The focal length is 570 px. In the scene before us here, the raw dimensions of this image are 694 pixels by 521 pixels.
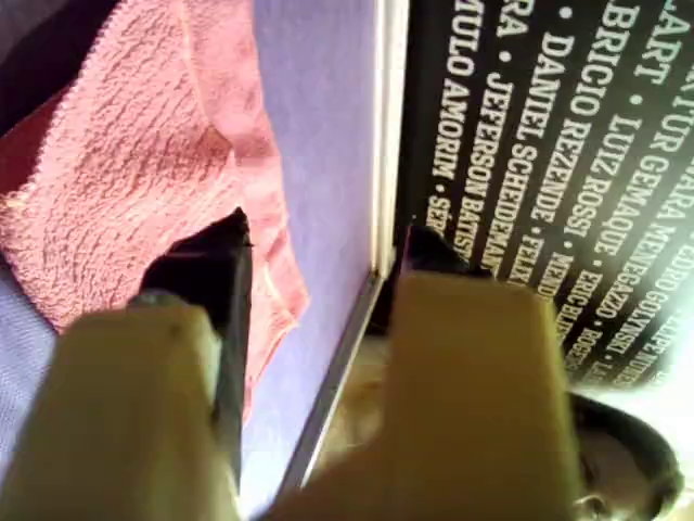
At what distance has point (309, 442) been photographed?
69.6 centimetres
